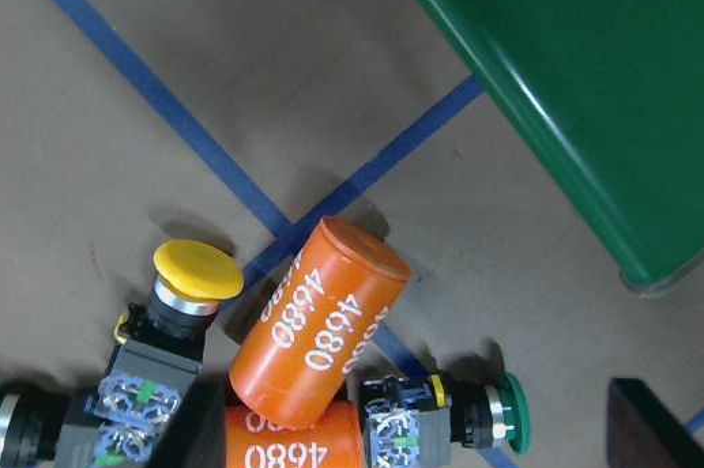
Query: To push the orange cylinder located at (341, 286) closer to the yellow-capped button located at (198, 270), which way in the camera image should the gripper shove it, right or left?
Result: left
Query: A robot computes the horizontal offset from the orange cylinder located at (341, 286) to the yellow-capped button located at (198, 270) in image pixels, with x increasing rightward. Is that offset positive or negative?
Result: negative
